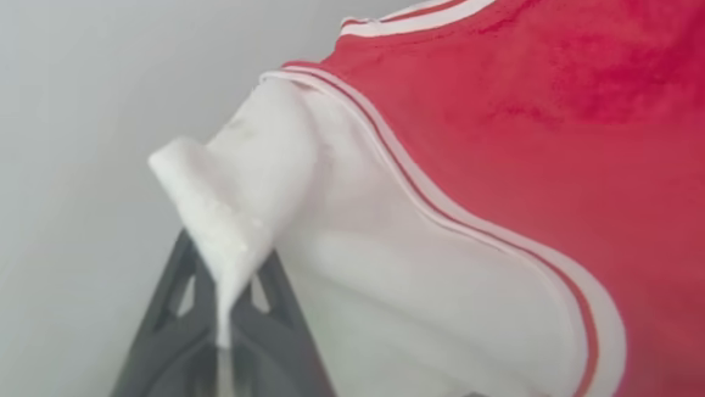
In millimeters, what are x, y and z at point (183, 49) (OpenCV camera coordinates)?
(-132, -117, 448)

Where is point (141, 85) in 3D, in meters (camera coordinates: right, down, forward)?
(-0.164, -0.088, 0.442)

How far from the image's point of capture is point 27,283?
476 millimetres

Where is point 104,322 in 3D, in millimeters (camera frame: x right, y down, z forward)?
(-223, 112, 507)

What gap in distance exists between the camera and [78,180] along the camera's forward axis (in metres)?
0.453

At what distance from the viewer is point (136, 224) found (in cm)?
51.1

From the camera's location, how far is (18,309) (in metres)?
0.486

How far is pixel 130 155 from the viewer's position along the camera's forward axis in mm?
470

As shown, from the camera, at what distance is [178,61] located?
17.76 inches

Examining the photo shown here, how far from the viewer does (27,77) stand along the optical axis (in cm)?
38.6

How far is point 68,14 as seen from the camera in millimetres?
381

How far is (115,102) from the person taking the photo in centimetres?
43.7
